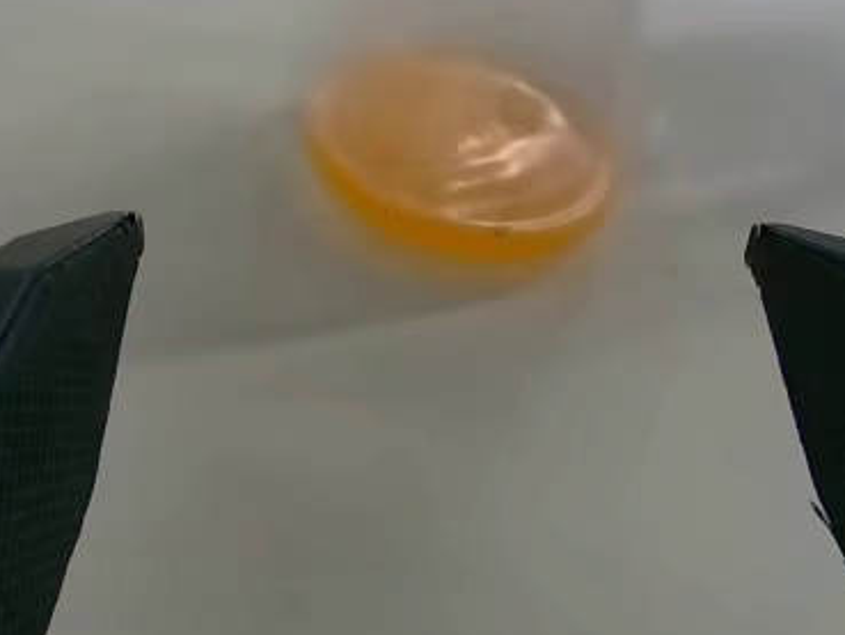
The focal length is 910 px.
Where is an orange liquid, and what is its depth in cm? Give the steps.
Position in the image: (500, 150)
Opposite edges: (308, 117), (608, 199)
Span in the image = sqrt((608 - 308)^2 + (199 - 117)^2) = 311 px
Real span: about 8.0 cm
Distance from the camera = focal length * real span / span in the image = 910 * 8.0 / 311 = 23.4 cm
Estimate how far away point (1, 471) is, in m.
0.06
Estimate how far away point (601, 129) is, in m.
0.26
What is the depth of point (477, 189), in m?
0.23
